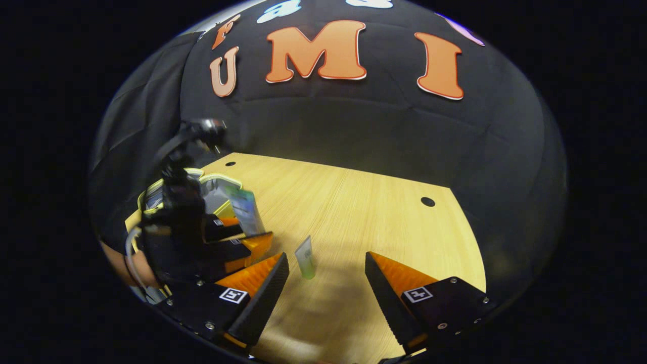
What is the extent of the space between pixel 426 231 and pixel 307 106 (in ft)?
1.89

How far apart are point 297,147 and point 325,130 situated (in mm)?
152

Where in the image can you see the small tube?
(305, 258)

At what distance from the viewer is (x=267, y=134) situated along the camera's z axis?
651 millimetres

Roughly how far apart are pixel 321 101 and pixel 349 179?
32.3 cm

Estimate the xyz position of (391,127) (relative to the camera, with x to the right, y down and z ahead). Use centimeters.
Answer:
(22.8, -25.9, 46.4)

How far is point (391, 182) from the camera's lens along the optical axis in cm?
56.0

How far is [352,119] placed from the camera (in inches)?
19.28

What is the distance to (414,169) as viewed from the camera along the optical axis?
542 mm

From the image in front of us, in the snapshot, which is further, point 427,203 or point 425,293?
point 427,203

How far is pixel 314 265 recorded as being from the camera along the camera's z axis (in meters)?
0.29

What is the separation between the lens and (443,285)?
66 mm

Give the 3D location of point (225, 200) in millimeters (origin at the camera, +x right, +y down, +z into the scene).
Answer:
(-278, 10, 423)

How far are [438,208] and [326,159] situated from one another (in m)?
0.46

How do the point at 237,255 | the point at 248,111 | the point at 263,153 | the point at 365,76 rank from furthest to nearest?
the point at 263,153, the point at 248,111, the point at 365,76, the point at 237,255

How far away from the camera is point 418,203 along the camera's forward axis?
453 mm

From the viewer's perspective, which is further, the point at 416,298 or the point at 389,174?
the point at 389,174

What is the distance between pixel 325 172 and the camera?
0.61 m

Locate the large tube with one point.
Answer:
(246, 210)

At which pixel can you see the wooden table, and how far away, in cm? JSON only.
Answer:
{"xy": [363, 212], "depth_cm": 42.6}

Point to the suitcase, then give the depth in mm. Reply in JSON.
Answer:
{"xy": [212, 190], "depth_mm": 451}
